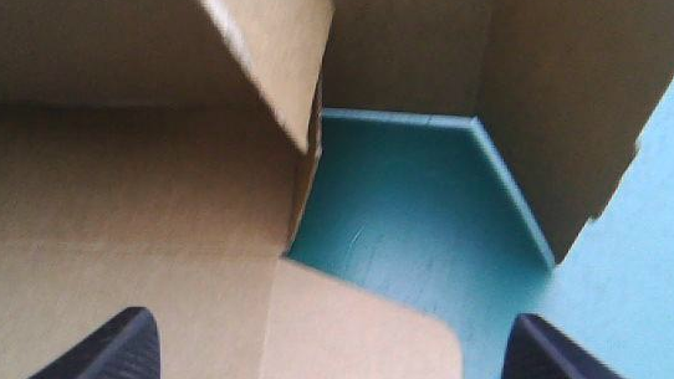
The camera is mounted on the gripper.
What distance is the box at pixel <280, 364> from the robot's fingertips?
18.1 centimeters

